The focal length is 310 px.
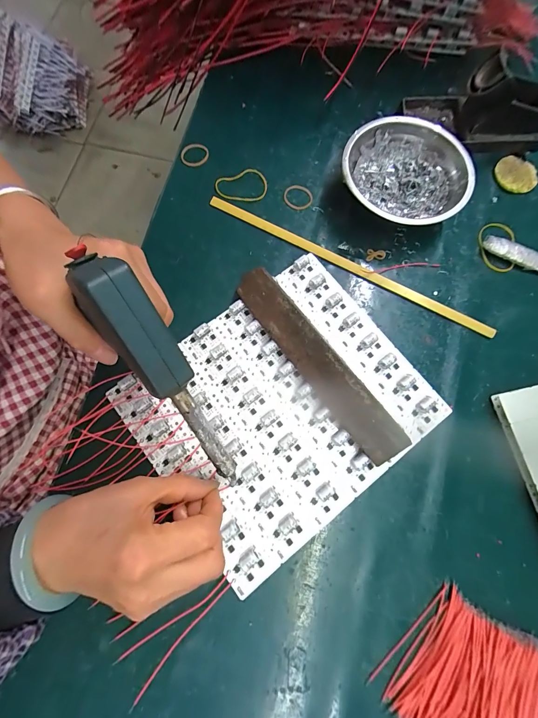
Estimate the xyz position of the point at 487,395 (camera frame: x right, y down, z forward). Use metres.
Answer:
(0.204, 0.034, 0.289)

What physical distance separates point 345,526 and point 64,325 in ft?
0.856

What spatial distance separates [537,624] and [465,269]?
31.2cm

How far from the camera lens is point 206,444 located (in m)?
0.219

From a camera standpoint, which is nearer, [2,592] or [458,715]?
[2,592]

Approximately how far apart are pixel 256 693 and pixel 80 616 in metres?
0.144

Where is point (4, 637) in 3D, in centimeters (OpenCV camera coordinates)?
(-16.4, 17.3, 19.3)

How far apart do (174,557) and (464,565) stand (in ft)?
0.764

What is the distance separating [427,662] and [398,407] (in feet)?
0.629

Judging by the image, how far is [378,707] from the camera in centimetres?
22.9

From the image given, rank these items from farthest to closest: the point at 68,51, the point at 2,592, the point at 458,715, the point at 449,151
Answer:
the point at 68,51
the point at 449,151
the point at 458,715
the point at 2,592

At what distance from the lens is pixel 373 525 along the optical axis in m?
0.260

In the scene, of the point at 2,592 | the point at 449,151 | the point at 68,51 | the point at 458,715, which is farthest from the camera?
the point at 68,51

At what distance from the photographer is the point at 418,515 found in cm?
26.3

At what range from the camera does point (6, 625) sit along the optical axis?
0.197 metres

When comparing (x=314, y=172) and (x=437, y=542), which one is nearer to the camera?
(x=437, y=542)

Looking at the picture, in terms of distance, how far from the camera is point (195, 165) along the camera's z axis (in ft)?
1.157

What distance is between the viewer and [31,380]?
25.9cm

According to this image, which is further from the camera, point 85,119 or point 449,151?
point 85,119

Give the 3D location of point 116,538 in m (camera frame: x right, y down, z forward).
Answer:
(-0.088, 0.104, 0.179)

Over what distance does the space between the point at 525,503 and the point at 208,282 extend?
347 millimetres

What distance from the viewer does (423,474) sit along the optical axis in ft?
0.884

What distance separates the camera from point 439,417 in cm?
28.2
